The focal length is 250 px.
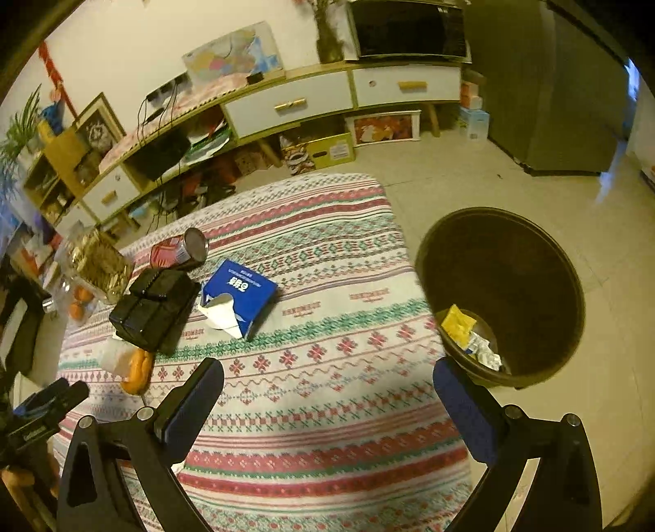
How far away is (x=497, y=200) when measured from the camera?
682mm

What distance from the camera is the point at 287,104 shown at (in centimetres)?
74.0

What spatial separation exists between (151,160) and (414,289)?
1.220m

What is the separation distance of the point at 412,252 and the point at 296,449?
0.568 meters

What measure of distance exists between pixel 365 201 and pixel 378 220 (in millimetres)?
40

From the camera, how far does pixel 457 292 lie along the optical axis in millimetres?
458

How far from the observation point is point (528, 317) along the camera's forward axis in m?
0.342

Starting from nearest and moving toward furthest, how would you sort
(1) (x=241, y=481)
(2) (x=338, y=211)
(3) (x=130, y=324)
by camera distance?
(1) (x=241, y=481) < (3) (x=130, y=324) < (2) (x=338, y=211)

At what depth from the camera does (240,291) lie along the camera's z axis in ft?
0.823

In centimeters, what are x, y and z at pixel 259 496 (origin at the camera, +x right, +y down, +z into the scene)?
(-6.1, 18.3, 15.9)

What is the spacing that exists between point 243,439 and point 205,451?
0.048 metres

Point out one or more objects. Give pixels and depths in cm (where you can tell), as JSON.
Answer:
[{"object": "grey fridge", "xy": [545, 89]}, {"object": "yellow wrapper", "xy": [457, 323], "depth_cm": 41.2}, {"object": "brown trash bin", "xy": [504, 294], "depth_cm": 39.3}, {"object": "red can", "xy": [180, 251], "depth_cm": 28.5}, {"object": "low cabinet", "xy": [328, 102], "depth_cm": 75.6}]

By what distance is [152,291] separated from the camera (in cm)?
25.5

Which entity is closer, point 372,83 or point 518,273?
point 518,273

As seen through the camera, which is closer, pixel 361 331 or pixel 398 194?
pixel 361 331

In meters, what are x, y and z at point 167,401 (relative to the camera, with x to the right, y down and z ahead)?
(-0.057, 0.040, 0.069)

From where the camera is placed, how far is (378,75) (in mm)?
670

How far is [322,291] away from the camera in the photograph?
0.257 meters
